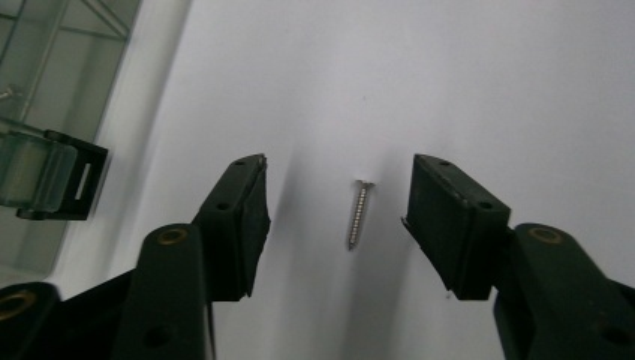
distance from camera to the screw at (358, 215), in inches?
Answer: 5
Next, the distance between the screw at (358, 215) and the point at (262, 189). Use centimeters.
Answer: 4
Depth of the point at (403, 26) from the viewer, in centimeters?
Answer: 13
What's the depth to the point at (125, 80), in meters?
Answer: 0.13
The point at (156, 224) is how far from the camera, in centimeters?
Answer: 12
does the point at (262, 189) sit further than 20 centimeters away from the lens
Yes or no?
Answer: no
